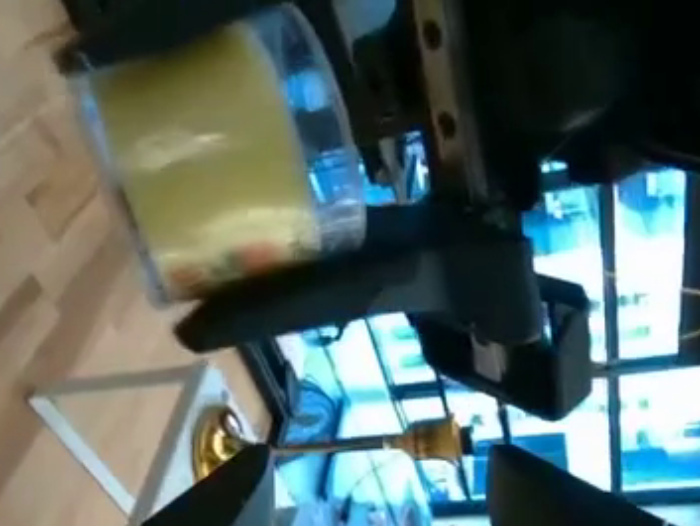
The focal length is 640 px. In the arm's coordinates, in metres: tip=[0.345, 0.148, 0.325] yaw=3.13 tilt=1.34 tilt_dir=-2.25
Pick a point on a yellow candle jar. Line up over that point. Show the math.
Yellow candle jar: at (215, 122)
Spot straight below the gripper: left of the image
Offset right in the image ≈ -0.037 m (as if seen from straight overhead; perspective puts the point's pixel right of the landing spot)
Offset up in the image ≈ 0.053 m
Image right, in the arm's axes = (cos(yaw), sin(yaw)) = (cos(3.13), sin(3.13)) = (-1.000, 0.012)
Image up, in the arm's axes = (-sin(yaw), cos(yaw)) = (-0.012, -1.000)
Move = offset right · image right + offset up · image up = -0.037 · (-1.000, 0.012) + 0.053 · (-0.012, -1.000) = (0.036, -0.053) m
Target = tip + move = (0.345, 0.148) + (0.036, -0.053) = (0.381, 0.095) m
Distance to move = √(0.036² + (-0.053)²) = 0.064 m
Already lined up (within 0.02 m)? 0.064 ≥ 0.02, so no
